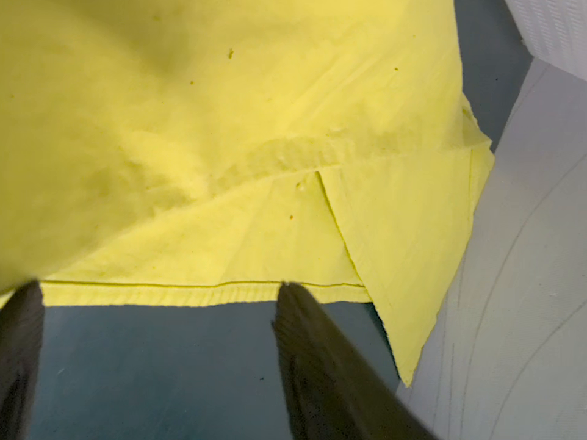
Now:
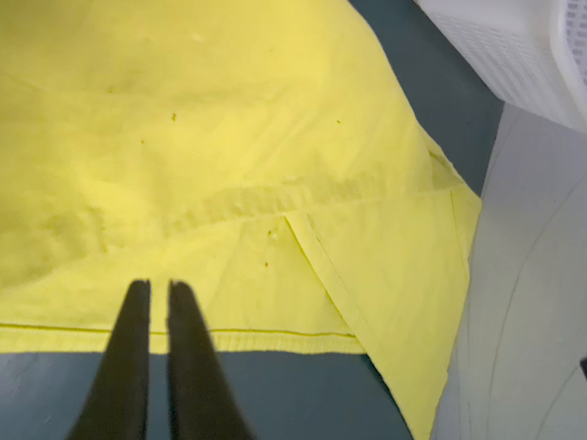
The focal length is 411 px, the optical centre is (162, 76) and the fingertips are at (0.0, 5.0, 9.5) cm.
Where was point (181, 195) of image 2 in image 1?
[227, 147]
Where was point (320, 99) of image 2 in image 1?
[387, 41]
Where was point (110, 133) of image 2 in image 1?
[154, 72]
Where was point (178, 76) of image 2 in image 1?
[238, 3]
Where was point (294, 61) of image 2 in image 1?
out of view
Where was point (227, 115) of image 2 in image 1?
[287, 54]
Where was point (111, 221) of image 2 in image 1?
[154, 178]
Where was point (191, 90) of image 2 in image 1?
[252, 21]
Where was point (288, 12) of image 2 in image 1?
out of view
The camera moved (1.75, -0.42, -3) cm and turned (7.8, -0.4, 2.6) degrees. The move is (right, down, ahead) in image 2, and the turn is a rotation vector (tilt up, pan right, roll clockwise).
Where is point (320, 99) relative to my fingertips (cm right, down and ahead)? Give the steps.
Same point in image 1: (387, 41)
Lens distortion: small
Without the rotation = (387, 41) rotated by (-7.8, 0.4, -2.6) degrees = (389, 87)
Shift in x = 389 - 320 = 69 px
Pixels from centre = 389 - 162 = 227 px
Depth = (focal length * move right - pixels from centre * move ahead) / shift = (411 * 1.75 - 227 * (-3)) / 69 = (719.25 - (-681)) / 69 = 1400.25 / 69 = 20.3 cm
Right of the camera = (x - centre x) * depth / focal length = (320 - 162) * 20.3 / 411 = 7.8 cm
Down from the camera = (y - centre y) * depth / focal length = (99 - 76) * 20.3 / 411 = 1.1 cm
Offset = (right, down, depth) - fingertips = (7.8, 1.1, 20.3) - (0.0, 5.0, 9.5) = (7.8, -3.9, 10.8) cm
Between the fingers? no
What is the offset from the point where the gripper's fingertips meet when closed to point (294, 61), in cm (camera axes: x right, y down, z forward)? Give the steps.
Same point in image 1: out of view, so can't triangulate
Depth: about 19.1 cm
Right of the camera = (x - centre x) * depth / focal length = (294 - 162) * 19.1 / 411 = 6.1 cm
Down from the camera = (y - centre y) * depth / focal length = (61 - 76) * 19.1 / 411 = -0.7 cm
Offset = (right, down, depth) - fingertips = (6.1, -0.7, 19.1) - (0.0, 5.0, 9.5) = (6.1, -5.7, 9.6) cm
Between the fingers? no
